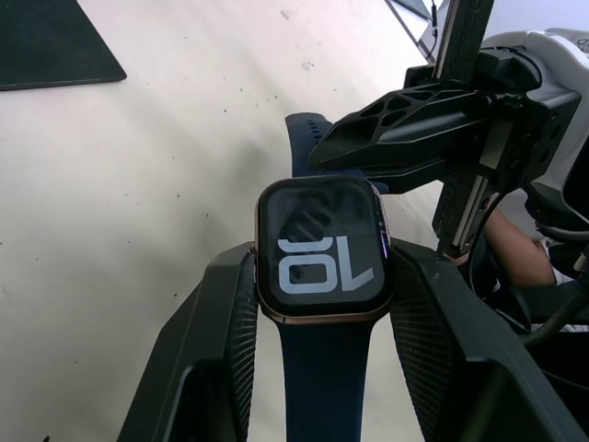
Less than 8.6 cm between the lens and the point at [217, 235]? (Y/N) N
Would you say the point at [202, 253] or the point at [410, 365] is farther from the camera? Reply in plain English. It's the point at [202, 253].
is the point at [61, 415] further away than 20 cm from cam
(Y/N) N
